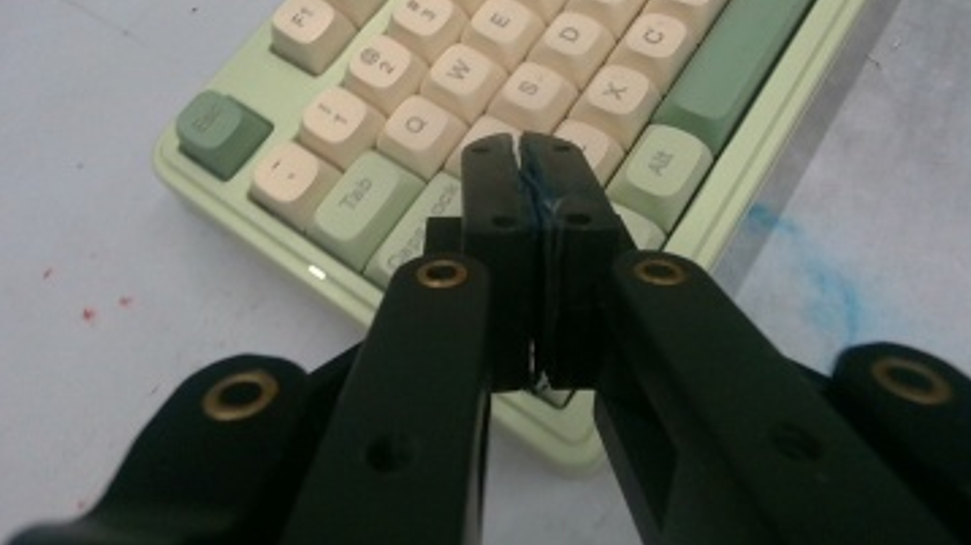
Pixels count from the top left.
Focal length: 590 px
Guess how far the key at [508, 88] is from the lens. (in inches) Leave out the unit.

5.9

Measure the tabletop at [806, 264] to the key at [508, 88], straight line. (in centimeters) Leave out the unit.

8.8

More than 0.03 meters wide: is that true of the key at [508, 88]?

No

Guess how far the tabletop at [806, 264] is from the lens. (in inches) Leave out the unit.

5.9

